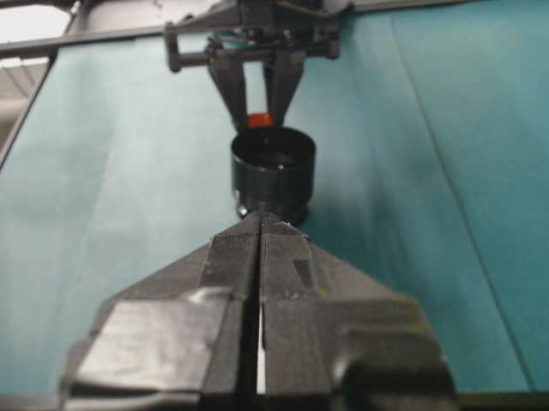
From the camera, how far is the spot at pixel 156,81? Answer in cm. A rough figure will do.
68 centimetres

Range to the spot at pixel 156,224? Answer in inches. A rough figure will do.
20 inches

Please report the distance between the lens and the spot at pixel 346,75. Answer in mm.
651 millimetres

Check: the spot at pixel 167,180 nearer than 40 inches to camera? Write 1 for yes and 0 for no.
1

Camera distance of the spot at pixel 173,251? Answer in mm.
471 millimetres

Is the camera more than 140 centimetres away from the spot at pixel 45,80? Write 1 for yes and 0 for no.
0

